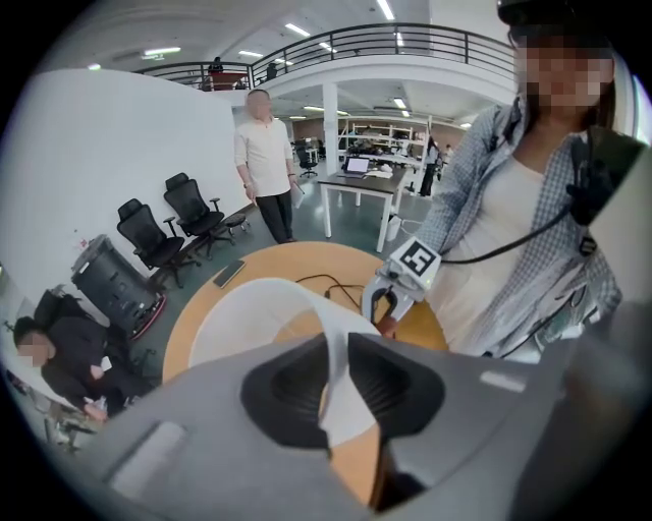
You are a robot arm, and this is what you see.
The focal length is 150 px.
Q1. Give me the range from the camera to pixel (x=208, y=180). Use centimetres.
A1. approximately 178.6 cm

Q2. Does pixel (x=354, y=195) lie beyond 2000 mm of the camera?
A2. yes

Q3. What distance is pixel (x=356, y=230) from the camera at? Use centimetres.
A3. approximately 198.6 cm

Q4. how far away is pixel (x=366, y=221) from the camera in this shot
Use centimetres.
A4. approximately 214.0 cm

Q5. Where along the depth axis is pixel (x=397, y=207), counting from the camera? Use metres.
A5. approximately 2.176 m

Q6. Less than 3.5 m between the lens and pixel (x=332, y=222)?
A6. yes

